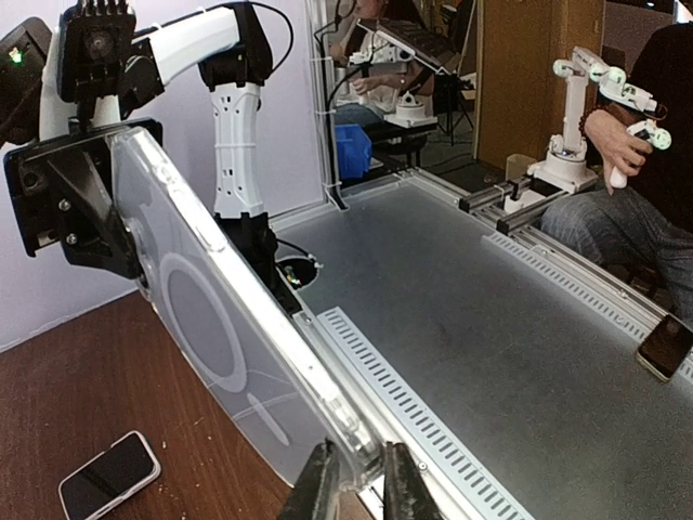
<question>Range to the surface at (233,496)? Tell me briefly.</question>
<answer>The range from the camera to the surface at (233,496) is 33 cm.</answer>
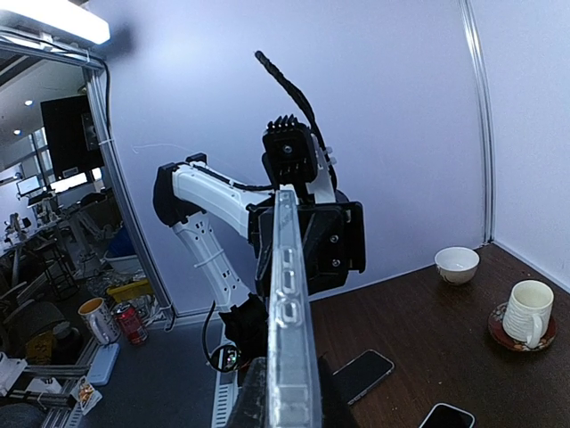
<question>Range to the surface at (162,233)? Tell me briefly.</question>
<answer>The range from the camera to the surface at (162,233) is 74 cm.</answer>
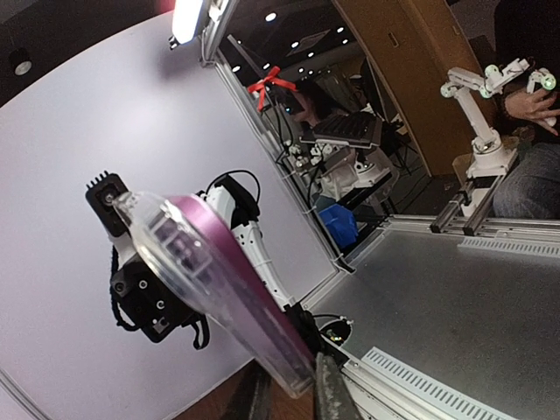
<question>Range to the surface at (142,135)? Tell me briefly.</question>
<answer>The range from the camera to the surface at (142,135) is 65 cm.</answer>
